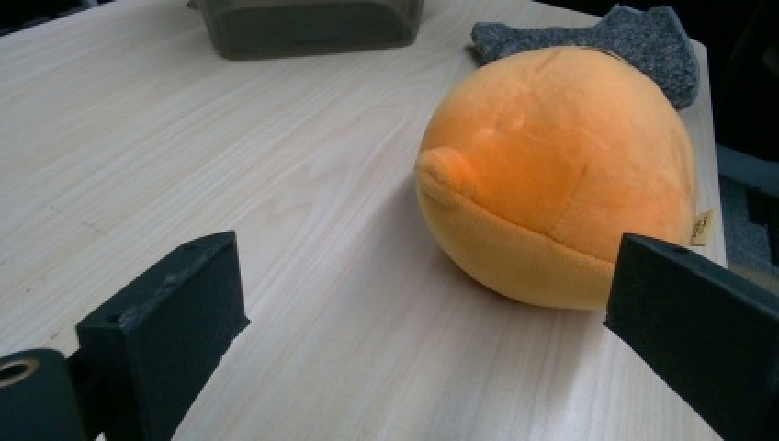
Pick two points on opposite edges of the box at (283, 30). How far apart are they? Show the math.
Physical span ≈ 19.1 cm
Opposite edges: (208, 30), (417, 30)
Span in the image = 417 - 208 = 209 px
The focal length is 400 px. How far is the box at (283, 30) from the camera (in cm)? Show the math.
Depth = focal length * physical span / span in the image = 400 * 19.1 / 209 = 36.6 cm
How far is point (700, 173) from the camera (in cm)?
29.1
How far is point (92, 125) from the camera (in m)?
0.284
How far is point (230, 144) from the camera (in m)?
0.280
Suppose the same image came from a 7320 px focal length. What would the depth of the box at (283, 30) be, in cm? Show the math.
Depth = focal length * physical span / span in the image = 7320 * 19.1 / 209 = 669.0 cm
